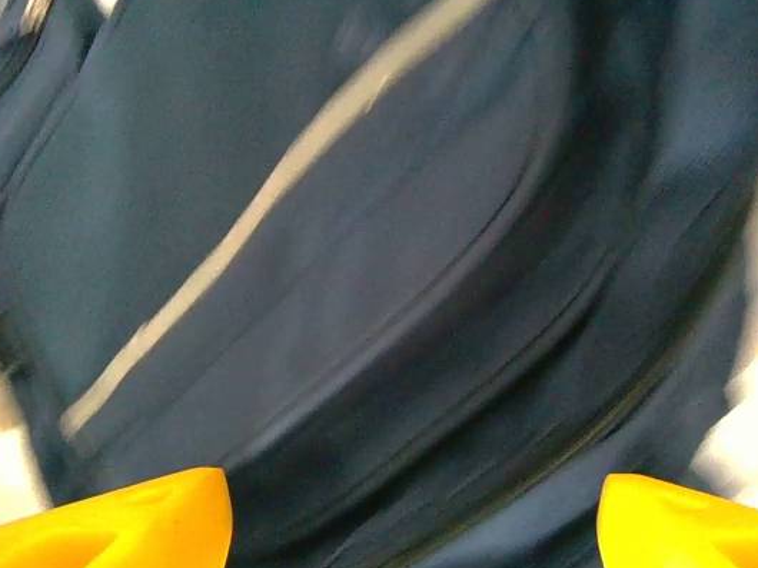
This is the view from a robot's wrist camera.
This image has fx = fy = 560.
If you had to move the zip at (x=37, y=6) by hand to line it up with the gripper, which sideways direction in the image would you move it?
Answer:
right
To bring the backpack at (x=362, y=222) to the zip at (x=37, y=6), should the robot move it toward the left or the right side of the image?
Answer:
left
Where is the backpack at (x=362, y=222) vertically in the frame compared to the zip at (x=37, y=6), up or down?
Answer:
down
